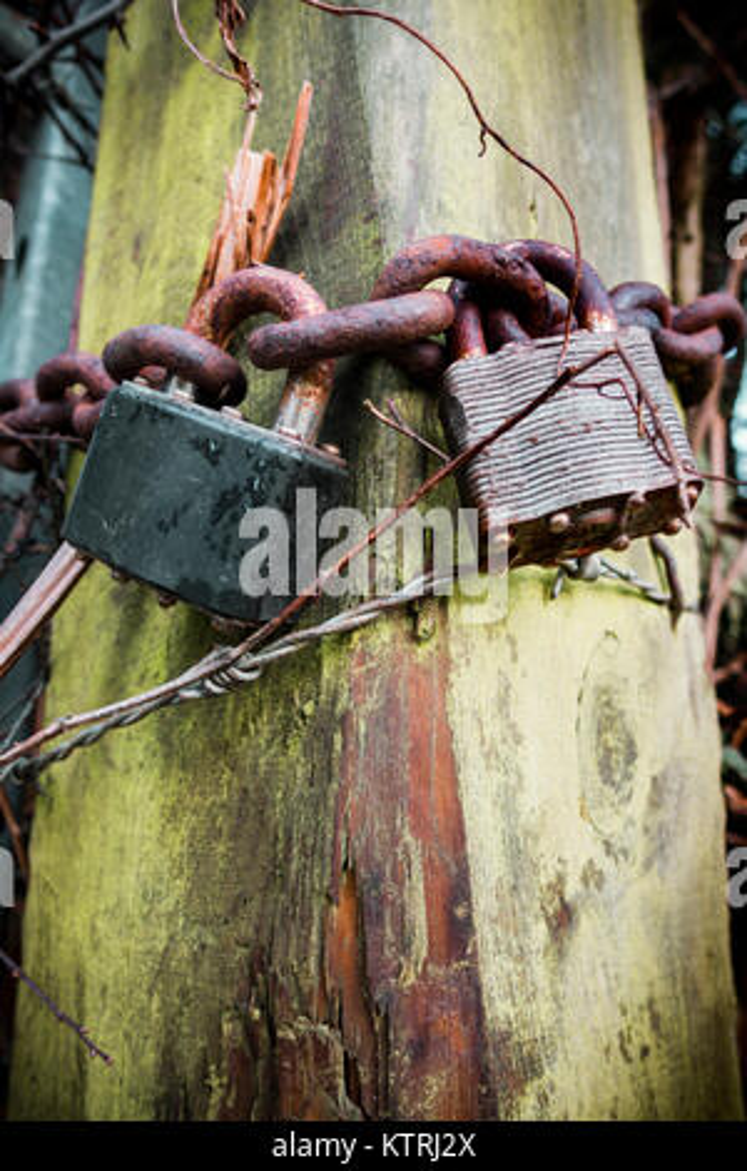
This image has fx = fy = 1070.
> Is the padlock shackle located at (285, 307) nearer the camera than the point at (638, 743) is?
yes
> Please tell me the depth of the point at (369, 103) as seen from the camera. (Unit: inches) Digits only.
9.0
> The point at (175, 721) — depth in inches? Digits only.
9.1
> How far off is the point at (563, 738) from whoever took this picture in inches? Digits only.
8.7
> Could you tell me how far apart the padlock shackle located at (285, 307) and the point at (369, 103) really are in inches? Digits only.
2.4
